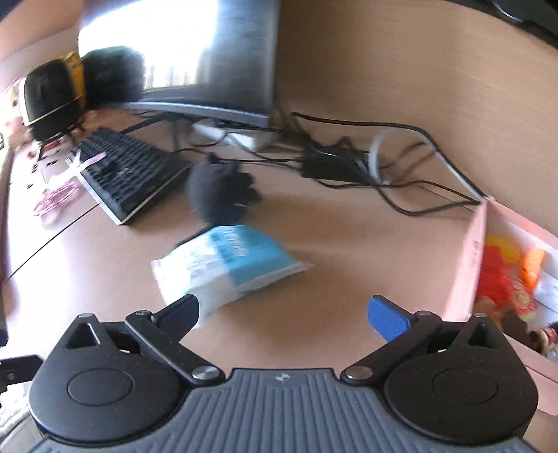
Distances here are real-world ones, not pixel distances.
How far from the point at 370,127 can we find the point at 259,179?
190mm

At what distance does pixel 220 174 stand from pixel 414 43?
0.31 metres

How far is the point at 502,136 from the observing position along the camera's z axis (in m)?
0.25

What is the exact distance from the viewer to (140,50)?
358 millimetres

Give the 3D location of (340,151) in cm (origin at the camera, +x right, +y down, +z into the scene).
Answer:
(8.4, -12.8, 38.1)

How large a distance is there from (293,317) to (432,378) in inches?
7.27

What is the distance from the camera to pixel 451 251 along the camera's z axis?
0.28 meters

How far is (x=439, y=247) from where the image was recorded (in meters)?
0.28

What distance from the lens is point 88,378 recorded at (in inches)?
1.65

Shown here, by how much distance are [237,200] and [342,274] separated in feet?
0.44

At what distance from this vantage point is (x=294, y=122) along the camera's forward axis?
44.3 centimetres

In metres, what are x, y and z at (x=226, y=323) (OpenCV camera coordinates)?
(-0.052, 0.077, 0.222)

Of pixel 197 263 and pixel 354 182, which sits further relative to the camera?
pixel 354 182

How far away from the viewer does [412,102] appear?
1.005ft

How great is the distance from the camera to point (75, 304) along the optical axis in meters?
0.22

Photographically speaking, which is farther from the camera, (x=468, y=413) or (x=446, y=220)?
(x=446, y=220)

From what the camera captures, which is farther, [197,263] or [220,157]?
[220,157]

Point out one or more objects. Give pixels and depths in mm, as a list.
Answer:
- pink box (474, 258): 198 mm
- plush toy (223, 193): 272 mm
- tissue pack (223, 268): 210 mm
